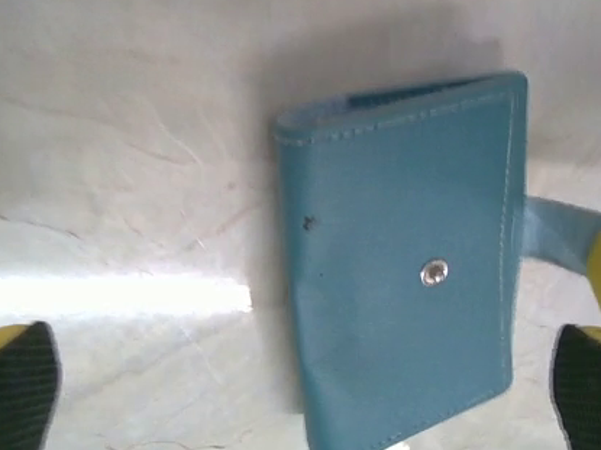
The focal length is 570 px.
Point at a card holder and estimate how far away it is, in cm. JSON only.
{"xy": [403, 180], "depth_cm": 14.5}
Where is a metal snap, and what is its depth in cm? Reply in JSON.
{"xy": [435, 271], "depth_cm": 15.9}
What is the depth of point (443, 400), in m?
0.174
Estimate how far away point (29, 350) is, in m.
0.087
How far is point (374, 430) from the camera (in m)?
0.166
